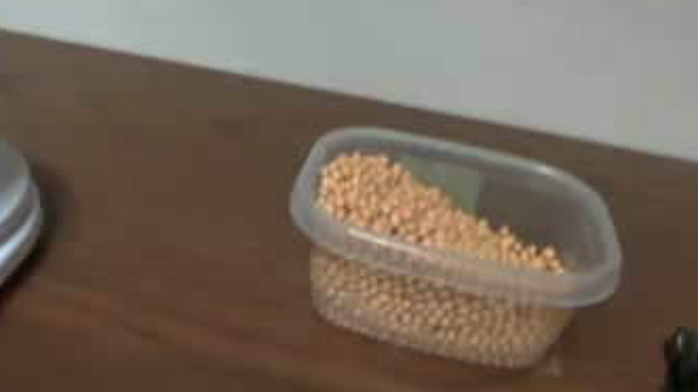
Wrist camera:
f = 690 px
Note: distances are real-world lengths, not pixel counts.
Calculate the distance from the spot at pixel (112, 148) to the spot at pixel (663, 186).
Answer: 17.0 inches
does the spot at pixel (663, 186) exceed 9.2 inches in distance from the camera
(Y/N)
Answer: Y
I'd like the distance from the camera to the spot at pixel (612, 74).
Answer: 23.4 inches
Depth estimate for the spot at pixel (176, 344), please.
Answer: 13.0 inches
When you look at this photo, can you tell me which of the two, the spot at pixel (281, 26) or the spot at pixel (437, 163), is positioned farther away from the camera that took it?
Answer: the spot at pixel (281, 26)
